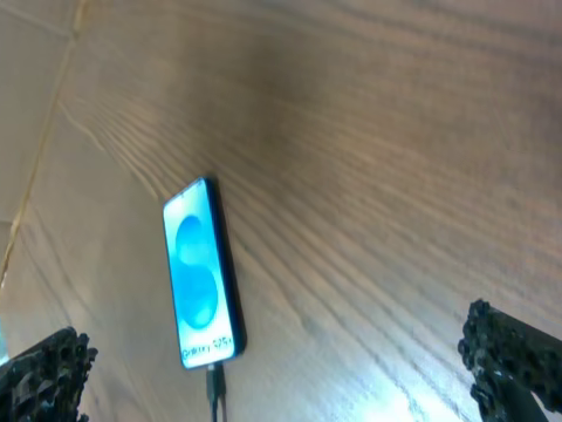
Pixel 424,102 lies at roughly 9.0 inches from the camera.
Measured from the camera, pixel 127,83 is 19.5 inches away.
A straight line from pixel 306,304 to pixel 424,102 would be 5.8 inches long.
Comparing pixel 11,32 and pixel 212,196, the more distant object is pixel 11,32.
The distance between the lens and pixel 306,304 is 10.3 inches.
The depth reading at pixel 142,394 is 14.6 inches.
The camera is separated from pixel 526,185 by 7.5 inches.
